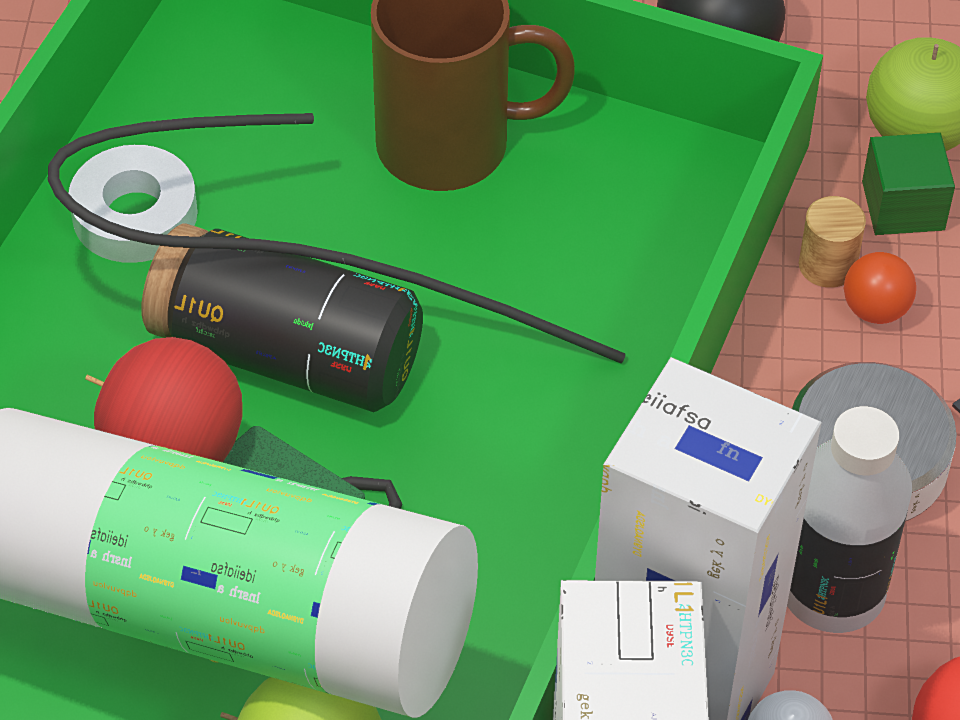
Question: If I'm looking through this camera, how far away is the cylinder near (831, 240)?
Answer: about 141 centimeters

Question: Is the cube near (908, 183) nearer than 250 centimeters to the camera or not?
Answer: yep

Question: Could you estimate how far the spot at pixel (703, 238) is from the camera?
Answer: about 146 centimeters

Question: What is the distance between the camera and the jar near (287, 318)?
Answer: about 135 centimeters

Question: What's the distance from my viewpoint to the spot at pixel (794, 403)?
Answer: about 136 centimeters

